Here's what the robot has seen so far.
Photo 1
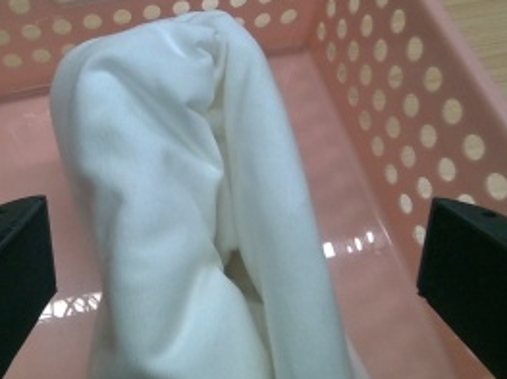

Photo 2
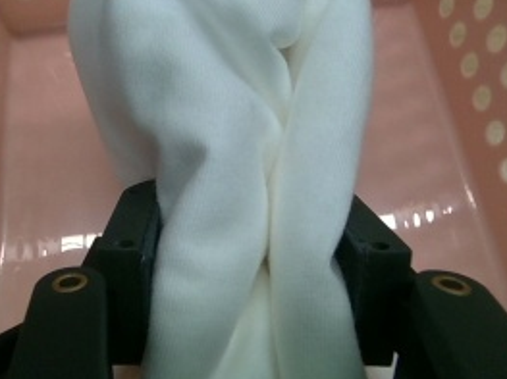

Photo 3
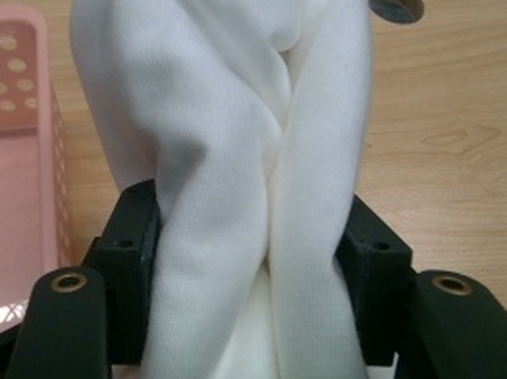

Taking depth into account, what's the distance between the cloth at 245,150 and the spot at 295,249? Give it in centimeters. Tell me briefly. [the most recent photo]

approx 2.0 cm

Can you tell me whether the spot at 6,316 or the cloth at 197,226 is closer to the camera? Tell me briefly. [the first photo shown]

Looks like the spot at 6,316.

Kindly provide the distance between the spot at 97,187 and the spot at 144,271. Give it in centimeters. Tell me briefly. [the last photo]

Roughly 19.1 cm.

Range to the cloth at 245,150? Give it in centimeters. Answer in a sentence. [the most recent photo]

It's about 7.4 cm away.

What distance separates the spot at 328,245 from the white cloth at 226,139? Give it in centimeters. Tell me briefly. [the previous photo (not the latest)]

About 2.6 cm, straight-line.

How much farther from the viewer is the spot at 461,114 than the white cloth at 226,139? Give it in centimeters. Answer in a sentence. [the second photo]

The spot at 461,114 sits 11.1 cm further back.

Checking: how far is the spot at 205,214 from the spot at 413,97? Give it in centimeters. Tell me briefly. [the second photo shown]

Just about 15.3 cm.

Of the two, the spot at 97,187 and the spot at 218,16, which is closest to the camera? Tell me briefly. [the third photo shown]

Should be the spot at 218,16.

